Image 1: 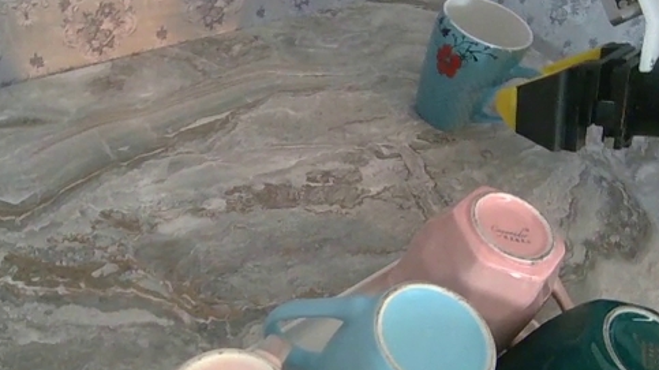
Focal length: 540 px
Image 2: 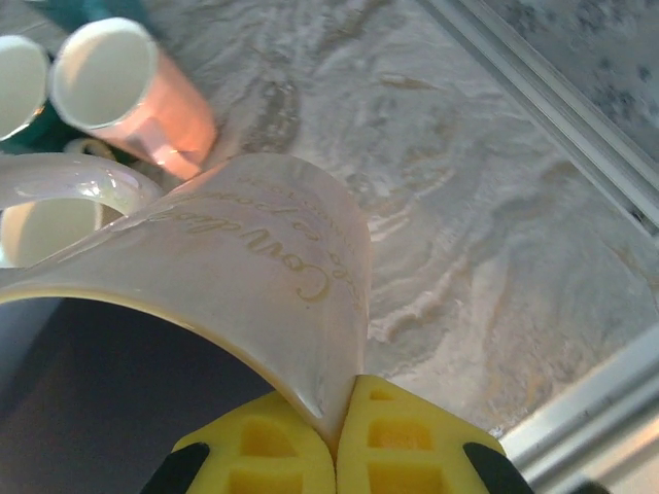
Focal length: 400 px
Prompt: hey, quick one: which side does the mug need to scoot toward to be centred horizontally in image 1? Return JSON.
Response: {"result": "left"}

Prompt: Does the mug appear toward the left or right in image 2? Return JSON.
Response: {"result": "left"}

